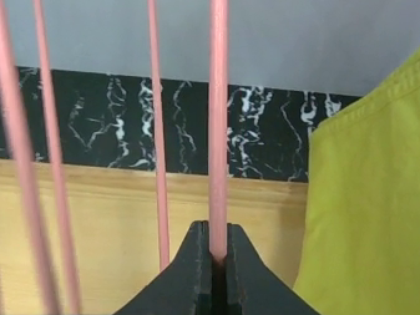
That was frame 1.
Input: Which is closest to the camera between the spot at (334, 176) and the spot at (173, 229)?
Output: the spot at (334, 176)
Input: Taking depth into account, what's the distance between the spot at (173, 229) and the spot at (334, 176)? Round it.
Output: about 20 centimeters
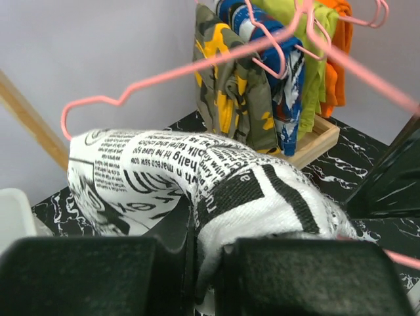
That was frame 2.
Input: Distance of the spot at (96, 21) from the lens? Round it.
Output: about 56 centimeters
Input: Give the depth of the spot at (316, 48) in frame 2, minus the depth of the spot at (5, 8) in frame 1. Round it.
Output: -15 centimeters
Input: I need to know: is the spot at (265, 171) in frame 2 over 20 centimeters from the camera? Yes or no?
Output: no
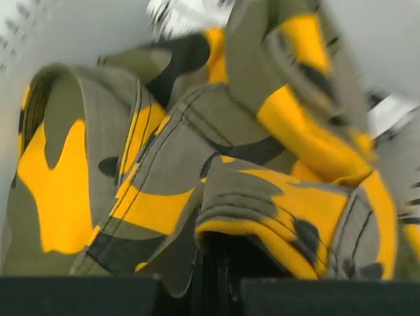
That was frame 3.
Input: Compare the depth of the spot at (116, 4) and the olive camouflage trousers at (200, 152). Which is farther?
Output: the spot at (116, 4)
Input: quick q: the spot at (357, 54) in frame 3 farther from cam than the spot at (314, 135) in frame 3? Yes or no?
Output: yes
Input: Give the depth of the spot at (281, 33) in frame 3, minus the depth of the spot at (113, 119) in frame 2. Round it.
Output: -55 centimeters
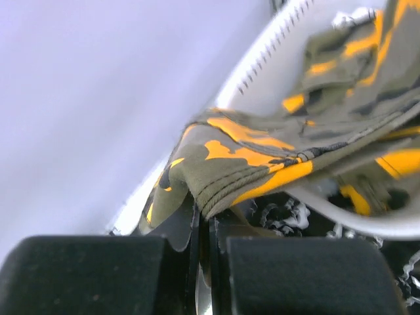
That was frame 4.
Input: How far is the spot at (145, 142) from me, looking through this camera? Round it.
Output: about 53 centimeters
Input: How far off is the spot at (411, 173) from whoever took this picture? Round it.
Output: about 25 centimeters
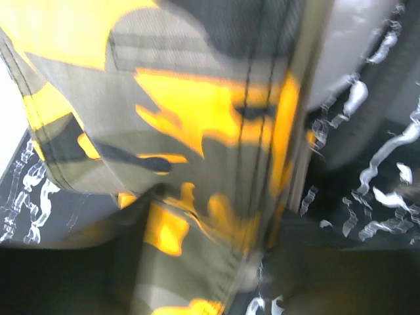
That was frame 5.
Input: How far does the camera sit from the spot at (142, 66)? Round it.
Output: about 8 centimeters
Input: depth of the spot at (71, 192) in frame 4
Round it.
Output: about 47 centimeters
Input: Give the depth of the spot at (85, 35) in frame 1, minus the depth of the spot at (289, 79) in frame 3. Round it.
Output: 42 centimeters
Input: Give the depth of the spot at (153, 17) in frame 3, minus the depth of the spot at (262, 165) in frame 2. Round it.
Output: 20 centimeters
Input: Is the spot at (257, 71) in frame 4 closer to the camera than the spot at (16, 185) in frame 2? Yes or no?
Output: yes
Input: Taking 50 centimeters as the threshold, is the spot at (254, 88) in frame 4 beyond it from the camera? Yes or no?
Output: no
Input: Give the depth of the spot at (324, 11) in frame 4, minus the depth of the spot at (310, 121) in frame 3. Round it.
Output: 24 centimeters
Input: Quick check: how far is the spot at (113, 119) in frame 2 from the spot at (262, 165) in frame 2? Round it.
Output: about 69 centimeters
